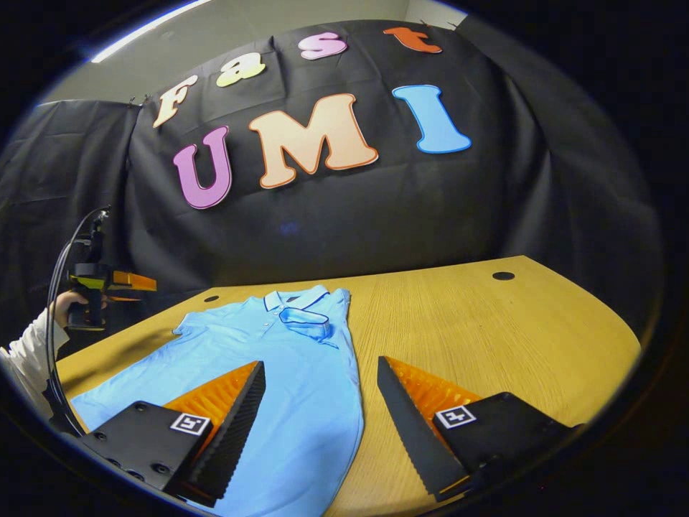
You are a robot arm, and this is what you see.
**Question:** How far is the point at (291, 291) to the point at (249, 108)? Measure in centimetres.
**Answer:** 72.6 centimetres

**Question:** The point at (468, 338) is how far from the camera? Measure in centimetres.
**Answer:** 26.9 centimetres

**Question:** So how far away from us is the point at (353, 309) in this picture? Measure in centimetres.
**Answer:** 44.8 centimetres

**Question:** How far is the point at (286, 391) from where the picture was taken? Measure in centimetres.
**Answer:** 22.5 centimetres

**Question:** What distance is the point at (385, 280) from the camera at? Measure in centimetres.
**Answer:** 59.4 centimetres

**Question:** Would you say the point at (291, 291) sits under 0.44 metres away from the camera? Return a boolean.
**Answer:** False

